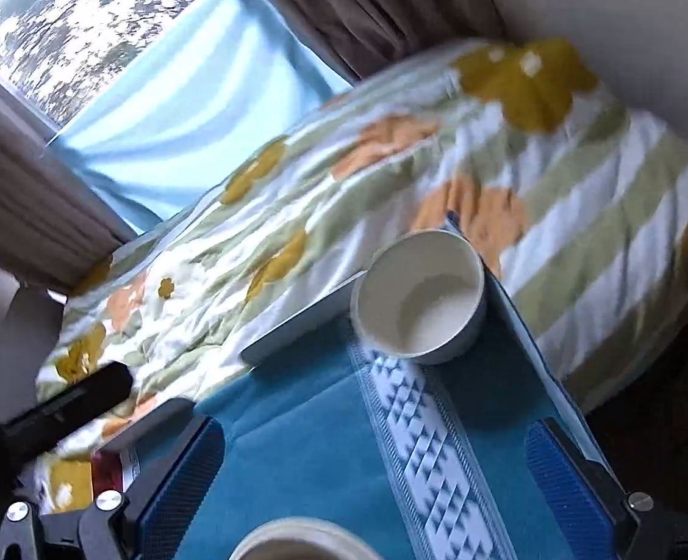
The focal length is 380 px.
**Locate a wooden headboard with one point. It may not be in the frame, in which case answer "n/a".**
n/a

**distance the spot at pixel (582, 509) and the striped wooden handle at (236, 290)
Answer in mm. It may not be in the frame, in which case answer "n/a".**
n/a

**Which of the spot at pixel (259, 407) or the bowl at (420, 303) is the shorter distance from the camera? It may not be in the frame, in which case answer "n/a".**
Pretty sure it's the bowl at (420, 303).

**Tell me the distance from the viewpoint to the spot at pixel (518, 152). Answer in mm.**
It's about 632 mm away.

